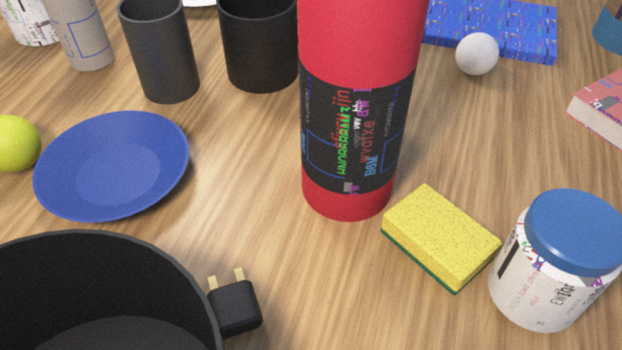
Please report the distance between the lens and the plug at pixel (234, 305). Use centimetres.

37.1 centimeters

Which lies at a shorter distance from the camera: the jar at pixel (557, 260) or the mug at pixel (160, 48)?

the jar

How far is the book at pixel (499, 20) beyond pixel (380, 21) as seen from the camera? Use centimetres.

35.2 centimeters

